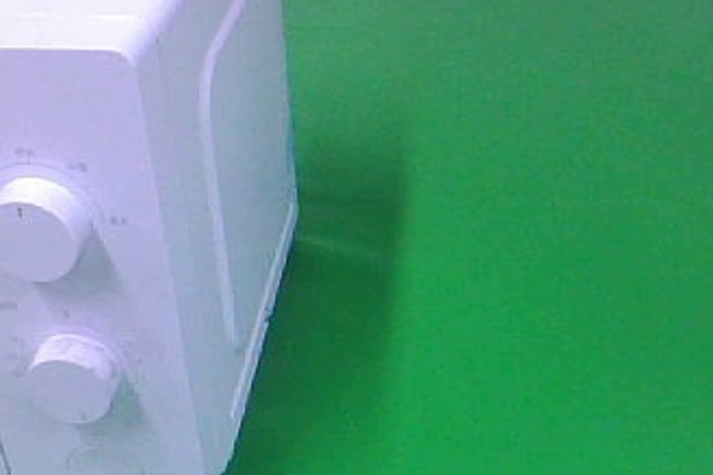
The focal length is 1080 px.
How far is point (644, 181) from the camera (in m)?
0.775
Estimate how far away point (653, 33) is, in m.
0.965
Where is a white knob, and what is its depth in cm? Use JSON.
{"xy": [37, 222], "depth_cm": 40.1}
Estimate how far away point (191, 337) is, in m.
0.467
